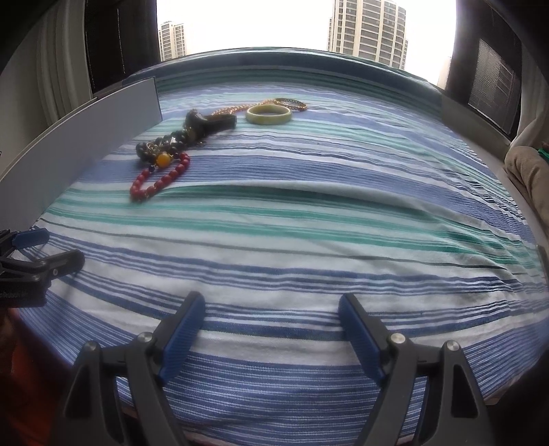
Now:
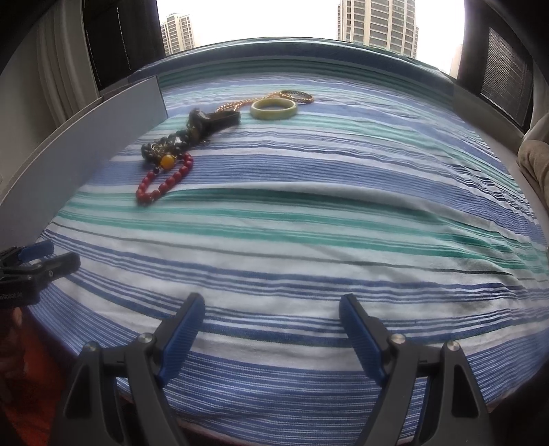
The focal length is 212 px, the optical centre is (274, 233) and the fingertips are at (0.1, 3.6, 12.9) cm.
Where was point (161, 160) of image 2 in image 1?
[157, 159]
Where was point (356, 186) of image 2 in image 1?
[354, 186]
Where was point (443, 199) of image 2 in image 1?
[436, 200]
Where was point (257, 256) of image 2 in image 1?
[260, 251]
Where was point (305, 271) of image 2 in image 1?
[310, 266]
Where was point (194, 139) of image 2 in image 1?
[190, 139]
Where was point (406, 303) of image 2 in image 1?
[411, 295]
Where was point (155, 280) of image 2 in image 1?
[151, 276]
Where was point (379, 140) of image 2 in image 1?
[372, 146]
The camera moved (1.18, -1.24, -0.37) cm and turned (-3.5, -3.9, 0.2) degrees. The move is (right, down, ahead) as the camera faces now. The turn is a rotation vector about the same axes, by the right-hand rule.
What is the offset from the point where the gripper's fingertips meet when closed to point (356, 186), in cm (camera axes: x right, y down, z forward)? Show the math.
Match in image 1: (354, 186)
Lens distortion: small
Corrected for the turn = (354, 186) rotated by (3.5, 3.9, -0.2) degrees = (372, 170)
Disparity in x = 372 - 356 = 16 px
Pixels from centre = 372 - 274 = 98 px
Depth = (focal length * move right - pixels from centre * move ahead) / disparity = (212 * 1.18 - 98 * (-0.37)) / 16 = (250.16 - (-36.26)) / 16 = 286.42 / 16 = 17.9 cm
Right of the camera ~ 7.4 cm
Down from the camera ~ -4.2 cm
From the fingertips = (right, down, depth) - fingertips = (7.4, -4.2, 17.9) - (0.1, 3.6, 12.9) = (7.3, -7.8, 5.0) cm
Between the fingers? no
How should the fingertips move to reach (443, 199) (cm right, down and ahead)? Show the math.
Match in image 1: (436, 200)
Lens distortion: large, but it mostly cancels out here
Corrected for the turn = (436, 200) rotated by (3.5, 3.9, -0.2) degrees = (462, 184)
Disparity in x = 462 - 443 = 19 px
Pixels from centre = 462 - 274 = 188 px
Depth = (focal length * move right - pixels from centre * move ahead) / disparity = (212 * 1.18 - 188 * (-0.37)) / 19 = (250.16 - (-69.56)) / 19 = 319.72 / 19 = 16.8 cm
Right of the camera ~ 17.7 cm
Down from the camera ~ -3.5 cm
From the fingertips = (right, down, depth) - fingertips = (17.7, -3.5, 16.8) - (0.1, 3.6, 12.9) = (17.6, -7.1, 3.9) cm
Between the fingers? no
